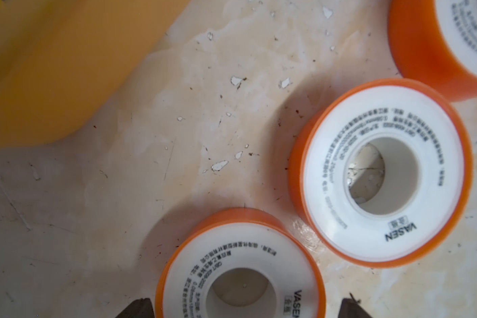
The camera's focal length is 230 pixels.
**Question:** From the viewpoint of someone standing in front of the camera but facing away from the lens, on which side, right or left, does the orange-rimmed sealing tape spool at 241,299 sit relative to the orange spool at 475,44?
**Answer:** Left

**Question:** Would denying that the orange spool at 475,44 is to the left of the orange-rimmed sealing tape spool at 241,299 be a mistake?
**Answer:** No

